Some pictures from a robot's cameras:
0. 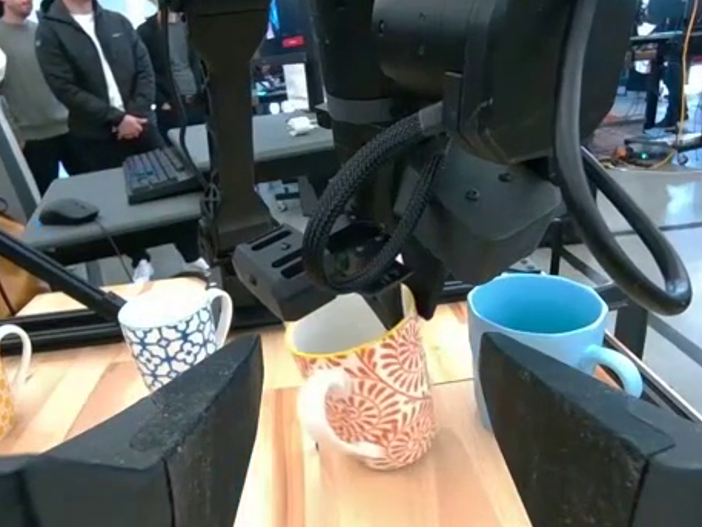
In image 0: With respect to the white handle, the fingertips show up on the right side of the frame.
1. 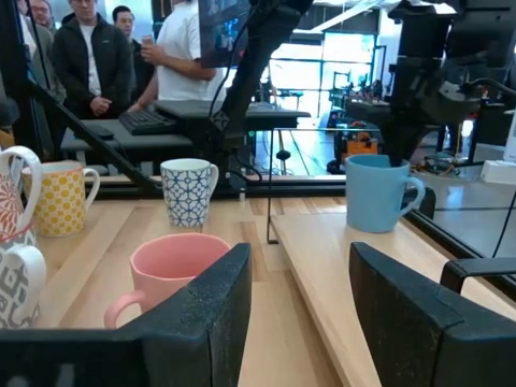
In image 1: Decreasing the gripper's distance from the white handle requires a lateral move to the left.
